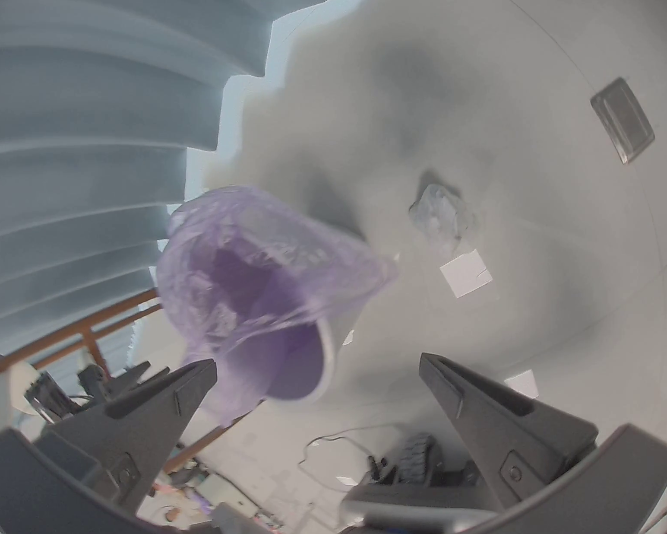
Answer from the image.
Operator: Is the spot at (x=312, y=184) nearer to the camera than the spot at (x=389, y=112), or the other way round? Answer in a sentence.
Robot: Pretty sure it's the spot at (x=389, y=112).
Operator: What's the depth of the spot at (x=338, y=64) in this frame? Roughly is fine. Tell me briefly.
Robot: About 309 millimeters from the camera.
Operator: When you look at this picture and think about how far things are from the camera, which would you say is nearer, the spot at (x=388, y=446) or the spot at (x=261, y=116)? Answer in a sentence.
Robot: The spot at (x=261, y=116) is closer.
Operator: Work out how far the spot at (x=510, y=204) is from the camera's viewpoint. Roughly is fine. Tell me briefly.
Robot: About 278 millimeters.
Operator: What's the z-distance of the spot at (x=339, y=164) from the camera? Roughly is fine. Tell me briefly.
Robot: Roughly 371 millimeters from the viewpoint.
